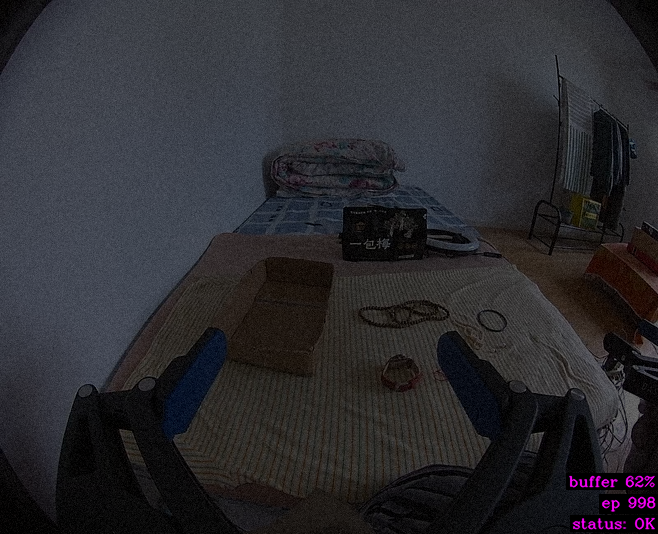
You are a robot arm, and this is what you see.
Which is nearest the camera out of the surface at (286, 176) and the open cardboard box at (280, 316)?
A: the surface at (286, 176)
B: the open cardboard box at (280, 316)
B
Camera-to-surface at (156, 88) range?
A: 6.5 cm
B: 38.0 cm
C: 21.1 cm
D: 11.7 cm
B
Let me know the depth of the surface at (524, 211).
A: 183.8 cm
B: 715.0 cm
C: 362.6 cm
A
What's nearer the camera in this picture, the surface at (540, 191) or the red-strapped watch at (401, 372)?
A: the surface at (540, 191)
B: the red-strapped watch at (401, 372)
B
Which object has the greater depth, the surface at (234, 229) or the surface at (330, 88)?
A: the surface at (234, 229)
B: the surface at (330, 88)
B
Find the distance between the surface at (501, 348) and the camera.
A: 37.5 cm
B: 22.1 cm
A
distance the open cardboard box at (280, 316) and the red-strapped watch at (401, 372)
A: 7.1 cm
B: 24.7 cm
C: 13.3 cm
B
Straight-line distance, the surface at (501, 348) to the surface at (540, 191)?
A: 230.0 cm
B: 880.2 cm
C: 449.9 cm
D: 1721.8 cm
A
